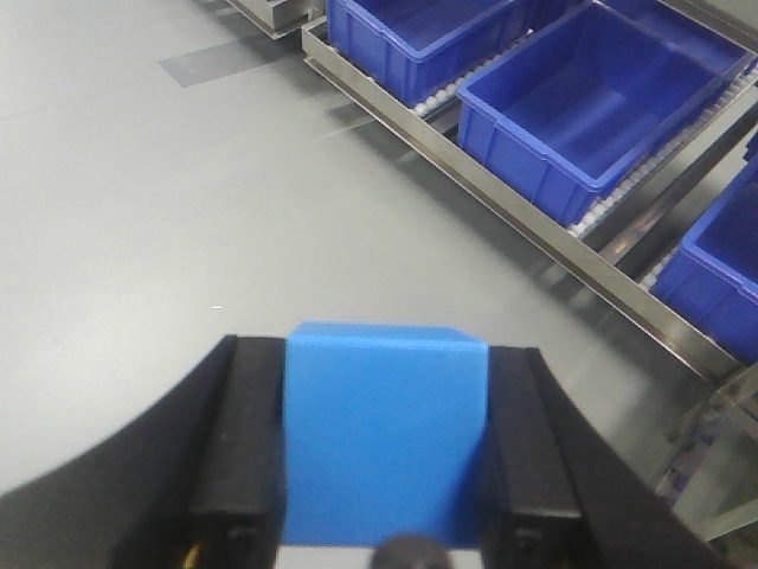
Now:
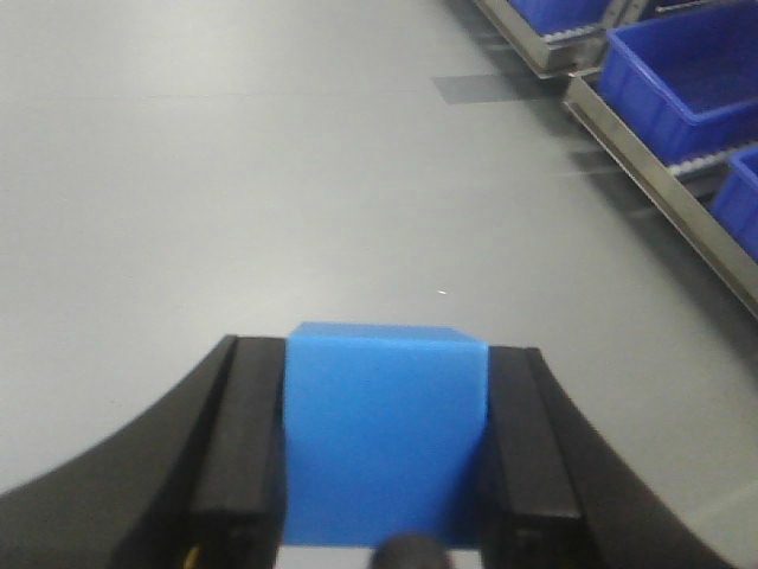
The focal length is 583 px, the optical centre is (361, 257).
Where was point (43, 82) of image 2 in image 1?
out of view
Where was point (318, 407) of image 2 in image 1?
moved
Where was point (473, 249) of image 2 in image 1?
[443, 255]
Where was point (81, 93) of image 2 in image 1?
[30, 110]
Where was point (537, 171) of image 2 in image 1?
hidden
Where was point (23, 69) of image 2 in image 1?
out of view
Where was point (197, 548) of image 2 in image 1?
on the gripper
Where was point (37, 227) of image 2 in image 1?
out of view
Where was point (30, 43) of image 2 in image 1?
out of view
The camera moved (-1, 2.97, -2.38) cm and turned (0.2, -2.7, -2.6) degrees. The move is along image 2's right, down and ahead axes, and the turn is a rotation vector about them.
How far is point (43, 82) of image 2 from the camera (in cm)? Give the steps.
Same point in image 1: out of view, so can't triangulate
Depth ≈ 150.1 cm
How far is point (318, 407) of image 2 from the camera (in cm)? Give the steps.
Same point in image 1: it moved, so can't triangulate
Depth ≈ 11.7 cm
